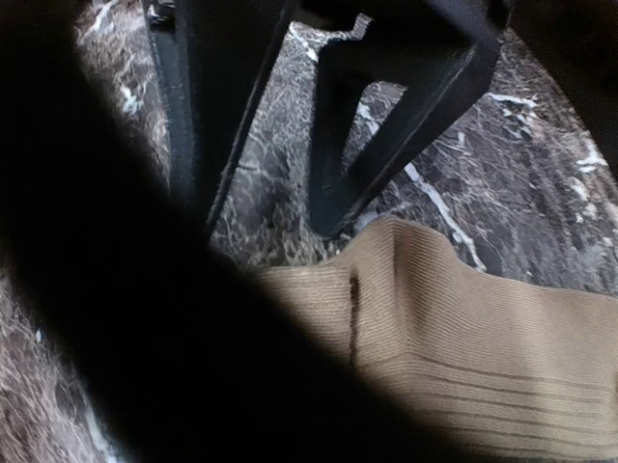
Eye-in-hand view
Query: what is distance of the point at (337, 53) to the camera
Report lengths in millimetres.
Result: Roughly 107 mm from the viewpoint.
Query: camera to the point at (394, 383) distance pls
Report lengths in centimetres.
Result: Roughly 9.8 cm.
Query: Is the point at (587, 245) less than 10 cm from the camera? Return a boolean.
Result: false
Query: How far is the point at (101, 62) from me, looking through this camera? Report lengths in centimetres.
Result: About 18.4 cm.
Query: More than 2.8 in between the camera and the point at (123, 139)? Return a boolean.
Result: true
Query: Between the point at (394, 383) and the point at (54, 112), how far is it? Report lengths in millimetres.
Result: Roughly 239 mm in a straight line.
